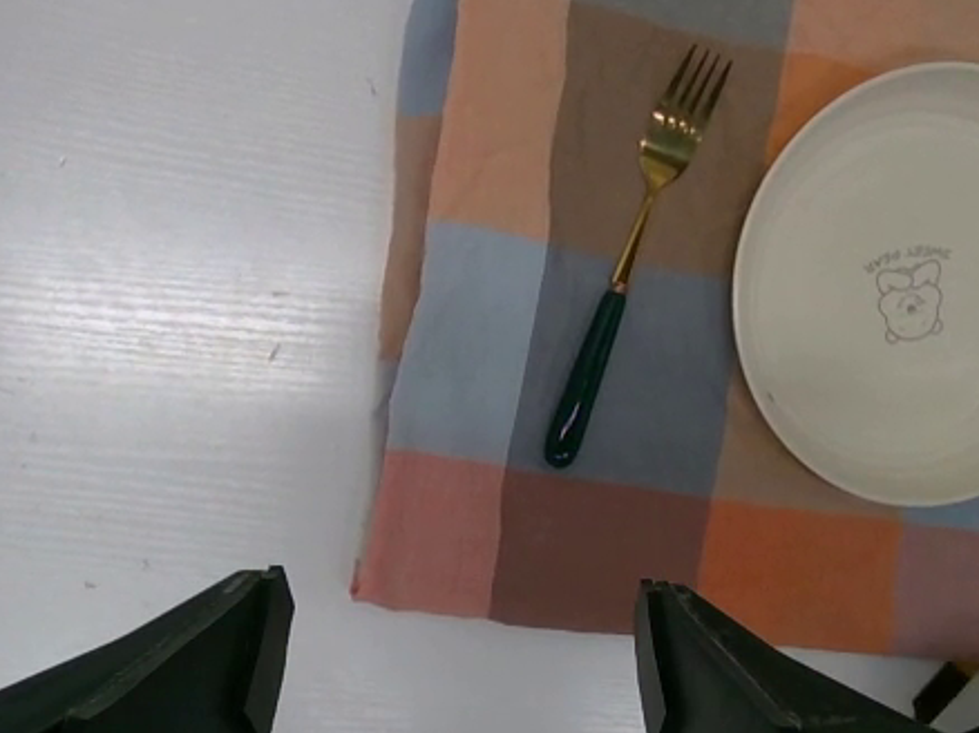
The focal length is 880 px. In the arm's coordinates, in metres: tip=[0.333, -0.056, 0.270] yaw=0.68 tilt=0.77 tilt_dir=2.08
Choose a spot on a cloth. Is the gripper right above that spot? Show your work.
Cloth: pixel (544, 56)
Going straight down, the gripper lands at: (389, 468)
Offset right in the picture ≈ 0.065 m
Offset up in the picture ≈ 0.175 m
Picture right, in the arm's axes = (cos(yaw), sin(yaw)) = (cos(0.68), sin(0.68)) = (0.778, 0.629)
Picture up, in the arm's axes = (-sin(yaw), cos(yaw)) = (-0.629, 0.778)
Move = offset right * picture right + offset up * picture up = 0.065 * (0.778, 0.629) + 0.175 * (-0.629, 0.778) = (-0.060, 0.177) m
Goal = tip + move = (0.333, -0.056) + (-0.060, 0.177) = (0.273, 0.121) m
Length of the move = sqrt((-0.060)^2 + 0.177^2) = 0.187 m
Lined up (within 0.02 m)? 0.187 >= 0.02, so no
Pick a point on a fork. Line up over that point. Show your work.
Fork: pixel (687, 101)
Going straight down, the gripper lands at: (389, 468)
Offset right in the picture ≈ 0.131 m
Offset up in the picture ≈ 0.163 m
Picture right, in the arm's axes = (cos(yaw), sin(yaw)) = (cos(0.68), sin(0.68)) = (0.778, 0.629)
Picture up, in the arm's axes = (-sin(yaw), cos(yaw)) = (-0.629, 0.778)
Move = offset right * picture right + offset up * picture up = 0.131 * (0.778, 0.629) + 0.163 * (-0.629, 0.778) = (-0.001, 0.209) m
Goal = tip + move = (0.333, -0.056) + (-0.001, 0.209) = (0.332, 0.153) m
Length of the move = sqrt((-0.001)^2 + 0.209^2) = 0.209 m
Lined up before the move (within 0.02 m)? 0.209 >= 0.02, so no
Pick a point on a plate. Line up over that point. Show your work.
Plate: pixel (935, 251)
Going straight down, the gripper lands at: (389, 468)
Offset right in the picture ≈ 0.259 m
Offset up in the picture ≈ 0.103 m
Picture right, in the arm's axes = (cos(yaw), sin(yaw)) = (cos(0.68), sin(0.68)) = (0.778, 0.629)
Picture up, in the arm's axes = (-sin(yaw), cos(yaw)) = (-0.629, 0.778)
Move = offset right * picture right + offset up * picture up = 0.259 * (0.778, 0.629) + 0.103 * (-0.629, 0.778) = (0.137, 0.243) m
Goal = tip + move = (0.333, -0.056) + (0.137, 0.243) = (0.470, 0.187) m
Length of the move = sqrt(0.137^2 + 0.243^2) = 0.279 m
Lined up before the move (within 0.02 m)? 0.279 >= 0.02, so no
